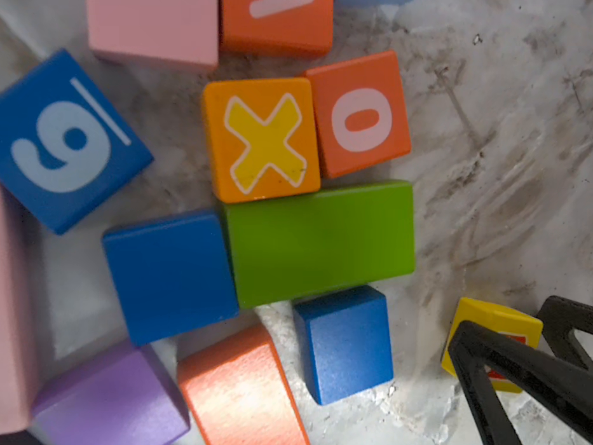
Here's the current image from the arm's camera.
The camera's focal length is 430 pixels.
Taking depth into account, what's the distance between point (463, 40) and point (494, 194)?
The distance separating point (463, 40) and point (494, 194) is roughly 5.5 cm.
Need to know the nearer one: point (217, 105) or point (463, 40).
Of point (217, 105) and point (463, 40), the shallower in depth is point (217, 105).
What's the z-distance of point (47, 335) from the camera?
Seen from the camera, point (47, 335) lies at a depth of 12.5 cm.
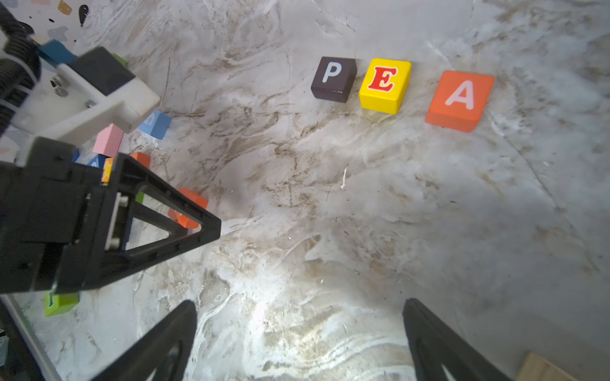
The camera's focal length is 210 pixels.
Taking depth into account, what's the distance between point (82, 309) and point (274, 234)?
The distance separating point (82, 309) and point (274, 234) is roughly 27.5 cm.
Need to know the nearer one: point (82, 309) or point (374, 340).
Of point (82, 309) and point (374, 340), the shallower in depth is point (374, 340).
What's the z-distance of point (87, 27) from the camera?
Seen from the camera, point (87, 27) lies at a depth of 42.7 cm.
